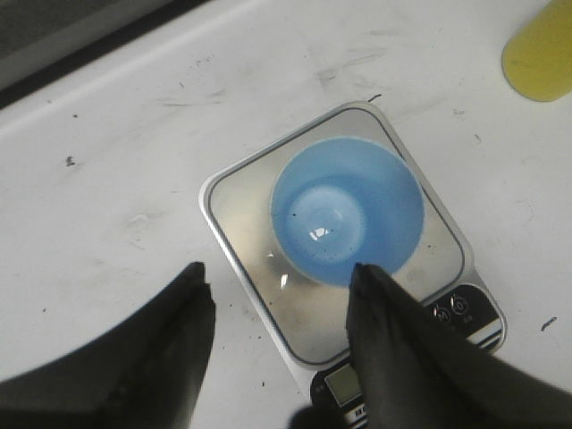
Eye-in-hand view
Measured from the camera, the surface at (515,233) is 33.4cm away.
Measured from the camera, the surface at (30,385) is 6.4cm away.
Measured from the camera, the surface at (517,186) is 34.1cm away.
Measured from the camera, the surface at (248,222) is 28.7cm away.
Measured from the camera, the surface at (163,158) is 33.0cm away.
